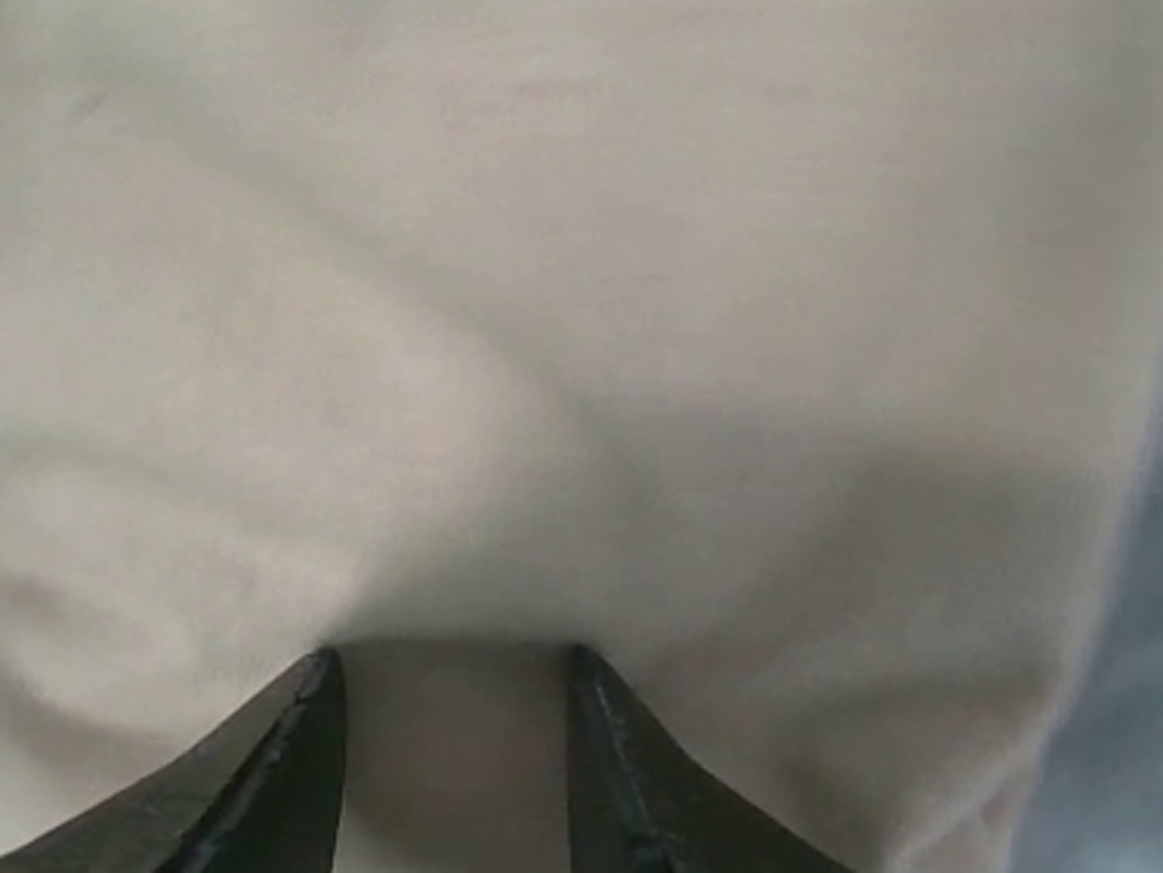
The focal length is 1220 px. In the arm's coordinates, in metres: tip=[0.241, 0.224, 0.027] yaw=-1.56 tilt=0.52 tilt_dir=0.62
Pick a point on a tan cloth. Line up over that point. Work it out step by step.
Tan cloth: at (232, 235)
Going straight down, the gripper lands at: (453, 682)
Offset right in the image ≈ -0.024 m
Offset up in the image ≈ 0.053 m
Image right, in the arm's axes = (cos(yaw), sin(yaw)) = (cos(-1.56), sin(-1.56)) = (0.011, -1.000)
Image up, in the arm's axes = (-sin(yaw), cos(yaw)) = (1.000, 0.011)
Move = offset right * image right + offset up * image up = -0.024 * (0.011, -1.000) + 0.053 * (1.000, 0.011) = (0.053, 0.025) m
Goal = tip + move = (0.241, 0.224) + (0.053, 0.025) = (0.294, 0.249) m
Distance to move = sqrt(0.053^2 + 0.025^2) = 0.059 m
Lined up before the move (within 0.02 m)? 0.059 >= 0.02, so no
